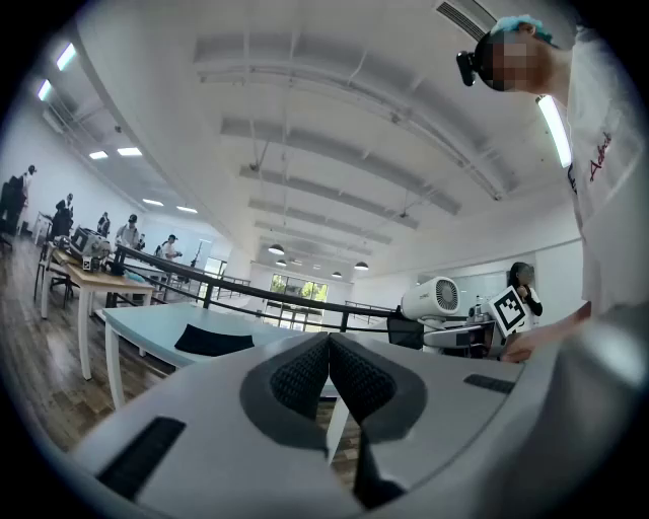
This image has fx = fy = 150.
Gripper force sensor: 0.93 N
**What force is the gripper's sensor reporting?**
The gripper's force sensor reports 0.93 N.

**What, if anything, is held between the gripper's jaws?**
Nothing.

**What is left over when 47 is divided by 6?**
A remainder of 5.

**Is the spot at (x=274, y=249) less than 10 ft out from the lens?**
no

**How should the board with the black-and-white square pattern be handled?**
Hold it by its edges so the printed pattern stays clean and uncovered.

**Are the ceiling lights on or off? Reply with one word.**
On

**depth from camera for the spot at (x=365, y=132)**
7.3 ft

